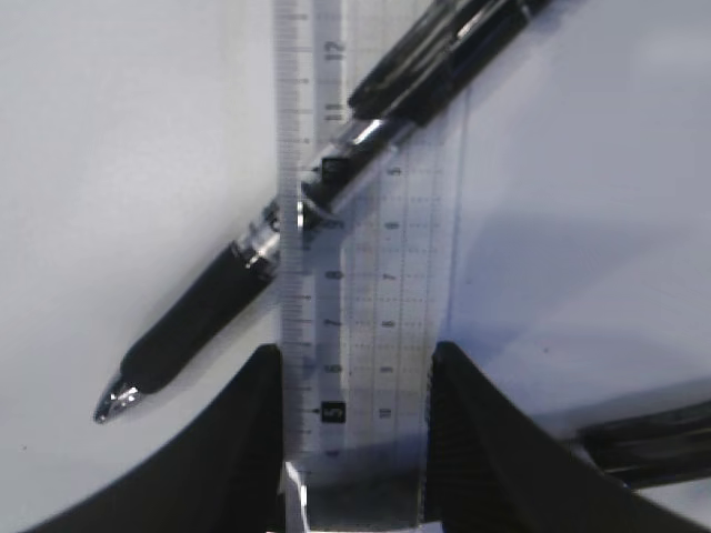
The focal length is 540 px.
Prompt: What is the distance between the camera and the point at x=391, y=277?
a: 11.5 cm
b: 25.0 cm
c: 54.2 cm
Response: a: 11.5 cm

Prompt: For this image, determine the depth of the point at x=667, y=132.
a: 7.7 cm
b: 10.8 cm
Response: b: 10.8 cm

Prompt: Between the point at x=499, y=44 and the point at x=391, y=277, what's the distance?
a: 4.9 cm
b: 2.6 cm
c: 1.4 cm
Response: a: 4.9 cm

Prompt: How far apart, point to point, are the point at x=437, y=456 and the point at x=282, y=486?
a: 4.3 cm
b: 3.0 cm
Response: a: 4.3 cm

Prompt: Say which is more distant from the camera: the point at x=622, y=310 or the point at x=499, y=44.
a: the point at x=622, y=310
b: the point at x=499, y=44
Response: a: the point at x=622, y=310

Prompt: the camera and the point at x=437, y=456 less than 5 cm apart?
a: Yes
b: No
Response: b: No

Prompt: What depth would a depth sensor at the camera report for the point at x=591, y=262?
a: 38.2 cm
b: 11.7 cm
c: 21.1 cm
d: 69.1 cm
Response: b: 11.7 cm

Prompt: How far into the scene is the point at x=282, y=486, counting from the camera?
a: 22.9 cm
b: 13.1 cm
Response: b: 13.1 cm

